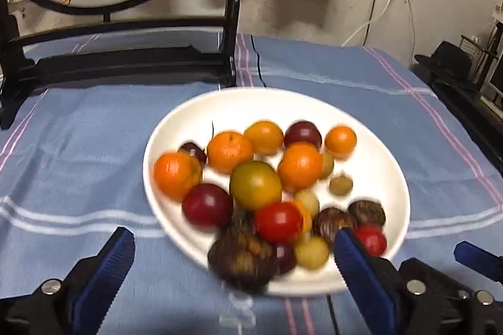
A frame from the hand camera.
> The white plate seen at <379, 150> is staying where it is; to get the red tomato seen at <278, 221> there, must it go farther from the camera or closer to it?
Farther.
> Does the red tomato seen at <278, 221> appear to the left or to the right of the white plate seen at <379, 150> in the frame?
Left.
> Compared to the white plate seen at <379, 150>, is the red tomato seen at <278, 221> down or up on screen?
Down.
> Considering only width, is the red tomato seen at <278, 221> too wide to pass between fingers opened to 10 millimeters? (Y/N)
Y.
